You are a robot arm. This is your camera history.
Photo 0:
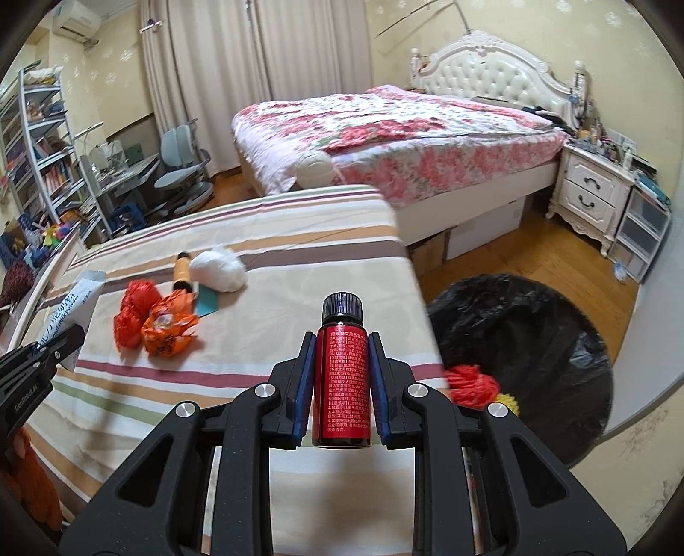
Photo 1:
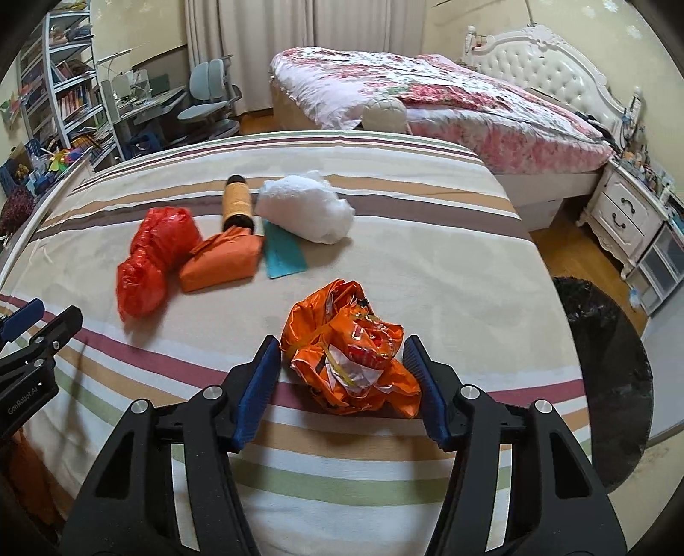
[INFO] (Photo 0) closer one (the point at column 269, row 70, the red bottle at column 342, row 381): the red bottle at column 342, row 381
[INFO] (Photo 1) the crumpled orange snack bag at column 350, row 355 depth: 86 millimeters
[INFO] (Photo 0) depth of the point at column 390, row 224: 313 millimeters
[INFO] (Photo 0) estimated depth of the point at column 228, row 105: 2080 millimeters
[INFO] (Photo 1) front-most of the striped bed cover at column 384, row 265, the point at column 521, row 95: the striped bed cover at column 384, row 265
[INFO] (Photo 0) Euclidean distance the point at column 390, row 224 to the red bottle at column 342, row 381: 247 millimeters
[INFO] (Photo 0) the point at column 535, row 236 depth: 1244 millimeters
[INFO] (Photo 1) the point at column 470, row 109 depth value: 540 millimeters
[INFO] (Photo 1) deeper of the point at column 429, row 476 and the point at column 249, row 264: the point at column 249, row 264
